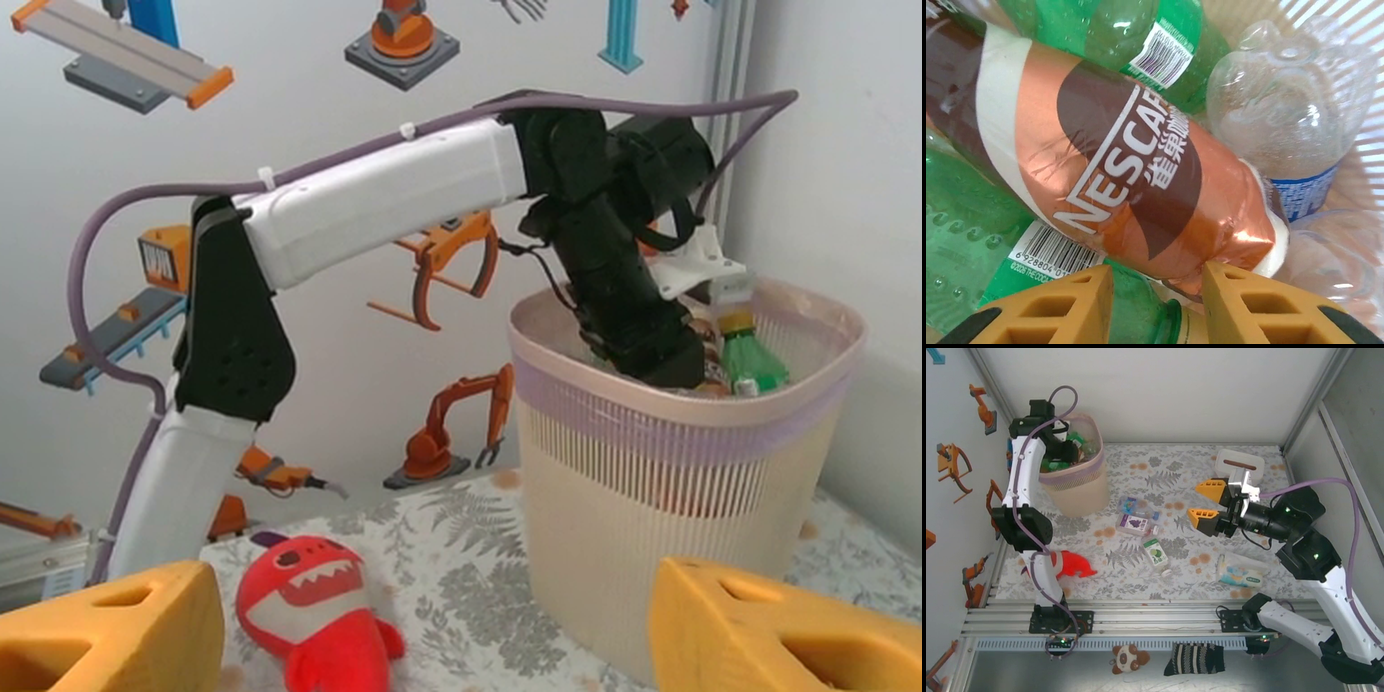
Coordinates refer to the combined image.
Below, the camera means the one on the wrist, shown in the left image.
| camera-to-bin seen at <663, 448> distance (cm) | 49.8 |
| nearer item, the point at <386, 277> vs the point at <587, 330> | point at <587, 330> |
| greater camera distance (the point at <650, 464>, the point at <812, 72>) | point at <812, 72> |
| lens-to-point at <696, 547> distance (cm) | 53.1 |
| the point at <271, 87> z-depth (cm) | 70.0 |
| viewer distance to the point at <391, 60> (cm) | 73.3 |
